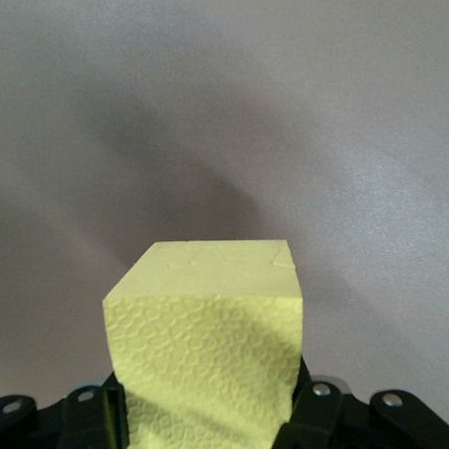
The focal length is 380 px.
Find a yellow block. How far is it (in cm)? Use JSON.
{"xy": [205, 314], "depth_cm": 11.0}
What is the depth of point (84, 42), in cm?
22.6
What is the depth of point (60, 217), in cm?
24.5
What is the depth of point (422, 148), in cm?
21.6
